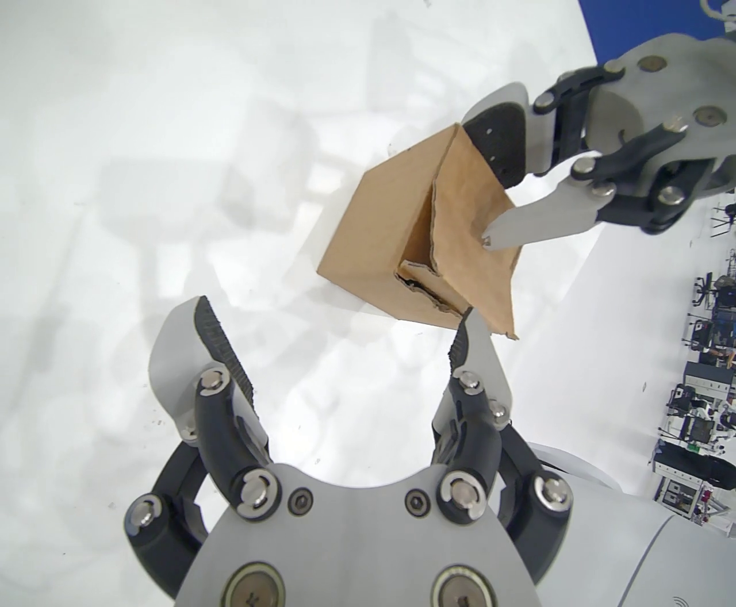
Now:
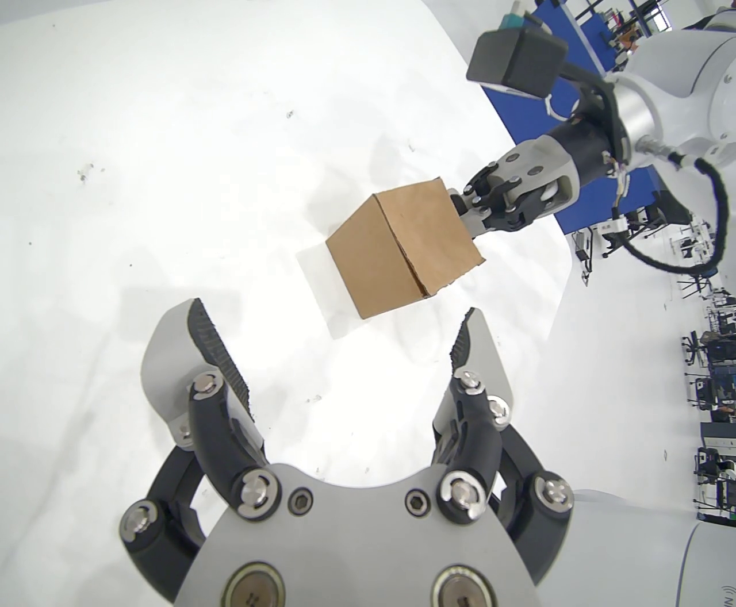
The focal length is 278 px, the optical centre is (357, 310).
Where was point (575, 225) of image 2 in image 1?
hidden
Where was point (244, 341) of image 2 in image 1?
[133, 331]
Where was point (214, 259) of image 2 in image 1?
[66, 208]
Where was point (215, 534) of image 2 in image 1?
on the gripper
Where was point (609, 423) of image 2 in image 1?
[599, 353]
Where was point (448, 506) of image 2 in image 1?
on the gripper
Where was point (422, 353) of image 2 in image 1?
[401, 325]
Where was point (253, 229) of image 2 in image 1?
[130, 149]
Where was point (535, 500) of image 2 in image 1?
on the gripper
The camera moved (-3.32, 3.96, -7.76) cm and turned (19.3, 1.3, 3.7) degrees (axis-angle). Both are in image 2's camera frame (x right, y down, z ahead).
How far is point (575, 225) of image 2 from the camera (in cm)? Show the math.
In image 1: hidden, so can't triangulate
Depth by eye ≈ 89.3 cm
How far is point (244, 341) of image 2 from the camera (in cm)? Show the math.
In image 1: (133, 331)
Lens distortion: too large to triangulate
Depth by eye ≈ 19.9 cm
